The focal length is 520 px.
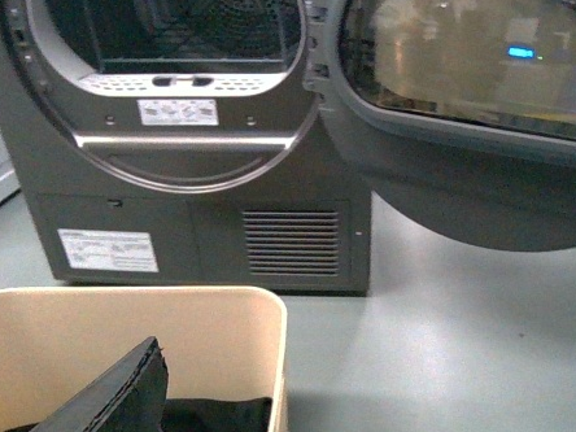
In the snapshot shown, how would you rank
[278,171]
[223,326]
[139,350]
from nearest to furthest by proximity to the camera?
[139,350] < [223,326] < [278,171]

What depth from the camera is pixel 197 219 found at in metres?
0.882

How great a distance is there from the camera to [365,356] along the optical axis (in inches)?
31.71

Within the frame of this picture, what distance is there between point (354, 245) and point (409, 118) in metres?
0.342

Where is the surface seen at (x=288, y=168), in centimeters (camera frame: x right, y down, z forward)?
(0.2, -7.5, 81.8)

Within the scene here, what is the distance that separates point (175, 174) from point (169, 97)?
12.1cm

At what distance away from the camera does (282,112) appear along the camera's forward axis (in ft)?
2.569

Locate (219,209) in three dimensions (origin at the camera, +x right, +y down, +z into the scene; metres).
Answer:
(-0.112, -0.010, 0.869)

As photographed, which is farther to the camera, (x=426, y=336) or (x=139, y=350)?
(x=426, y=336)

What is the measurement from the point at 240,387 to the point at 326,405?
0.422 ft

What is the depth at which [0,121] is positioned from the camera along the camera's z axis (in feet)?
2.766

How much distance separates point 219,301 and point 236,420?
5.27 inches

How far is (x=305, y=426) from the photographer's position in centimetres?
67.6

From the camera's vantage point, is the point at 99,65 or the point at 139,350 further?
the point at 99,65

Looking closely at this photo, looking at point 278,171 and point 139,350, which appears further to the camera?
point 278,171

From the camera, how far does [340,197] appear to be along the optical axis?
826 mm

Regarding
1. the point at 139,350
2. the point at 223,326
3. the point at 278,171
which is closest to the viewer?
the point at 139,350

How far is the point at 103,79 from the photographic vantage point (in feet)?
2.746

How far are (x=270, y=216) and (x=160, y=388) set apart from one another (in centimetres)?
76.8

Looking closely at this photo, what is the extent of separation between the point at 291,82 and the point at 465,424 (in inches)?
21.12

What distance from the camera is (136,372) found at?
0.287ft

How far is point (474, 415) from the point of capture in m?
0.680

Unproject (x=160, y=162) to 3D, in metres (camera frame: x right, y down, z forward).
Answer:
(-0.202, -0.084, 0.840)
